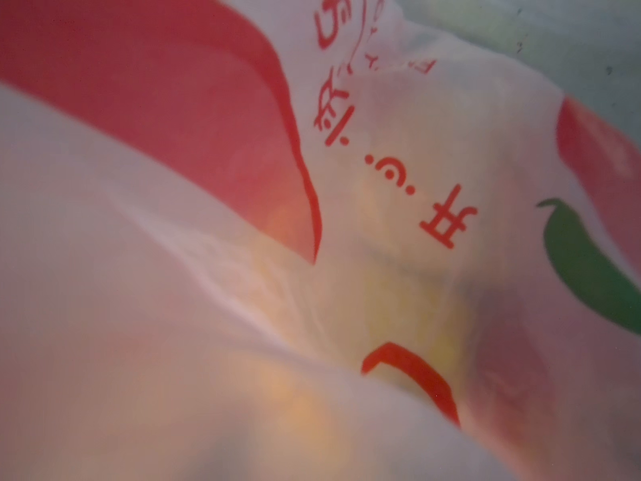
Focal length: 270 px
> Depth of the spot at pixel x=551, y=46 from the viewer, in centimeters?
Its depth is about 14.2 centimetres.
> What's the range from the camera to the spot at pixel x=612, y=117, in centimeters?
Approximately 13.8 centimetres.
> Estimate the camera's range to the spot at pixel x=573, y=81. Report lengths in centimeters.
14.0 centimetres, roughly.
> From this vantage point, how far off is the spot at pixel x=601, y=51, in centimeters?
It's about 13.8 centimetres away.
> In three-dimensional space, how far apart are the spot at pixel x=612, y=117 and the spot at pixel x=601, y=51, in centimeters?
Roughly 3.1 centimetres in a straight line.
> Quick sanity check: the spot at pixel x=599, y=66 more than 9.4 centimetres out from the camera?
Yes.
